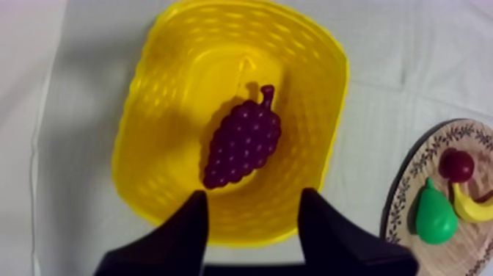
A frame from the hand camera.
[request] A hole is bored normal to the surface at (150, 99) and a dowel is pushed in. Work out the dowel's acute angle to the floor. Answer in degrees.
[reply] 8°
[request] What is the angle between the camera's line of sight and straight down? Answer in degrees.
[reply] 2°
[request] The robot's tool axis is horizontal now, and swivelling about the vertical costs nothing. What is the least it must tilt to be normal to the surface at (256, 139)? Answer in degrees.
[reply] 81°
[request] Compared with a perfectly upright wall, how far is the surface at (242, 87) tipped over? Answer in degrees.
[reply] 89°
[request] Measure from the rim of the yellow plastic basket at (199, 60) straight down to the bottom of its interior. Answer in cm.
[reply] 11.2 cm
